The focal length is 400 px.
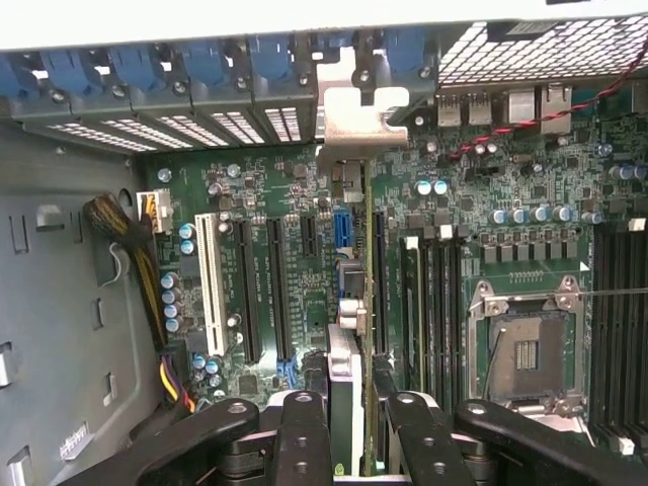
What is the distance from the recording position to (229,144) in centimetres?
22.3

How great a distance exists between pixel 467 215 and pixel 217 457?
0.668 feet

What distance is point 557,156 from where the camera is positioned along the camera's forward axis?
0.802 ft

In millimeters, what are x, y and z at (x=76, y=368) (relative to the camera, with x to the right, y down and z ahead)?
(-107, 52, 171)

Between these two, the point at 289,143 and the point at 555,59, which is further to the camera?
the point at 289,143

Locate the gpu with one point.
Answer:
(367, 303)

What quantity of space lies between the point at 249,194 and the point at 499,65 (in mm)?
148

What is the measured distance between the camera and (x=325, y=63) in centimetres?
13.2

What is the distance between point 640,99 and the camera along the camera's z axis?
0.218 metres

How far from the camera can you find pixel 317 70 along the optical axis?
133mm

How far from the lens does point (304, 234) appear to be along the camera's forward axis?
0.237 metres

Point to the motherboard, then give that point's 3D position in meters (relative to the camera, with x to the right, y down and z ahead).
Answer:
(263, 203), at (-0.036, -0.027, 0.243)

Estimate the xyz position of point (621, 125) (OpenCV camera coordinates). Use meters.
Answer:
(0.185, -0.076, 0.244)

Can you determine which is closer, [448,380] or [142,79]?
[142,79]

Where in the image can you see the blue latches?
(203, 66)

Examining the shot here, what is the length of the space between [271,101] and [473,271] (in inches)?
6.85

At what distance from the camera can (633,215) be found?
24.9cm

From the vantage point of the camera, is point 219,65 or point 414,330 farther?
point 414,330

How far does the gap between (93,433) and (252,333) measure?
0.317ft

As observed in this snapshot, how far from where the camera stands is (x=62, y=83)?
12.0 cm
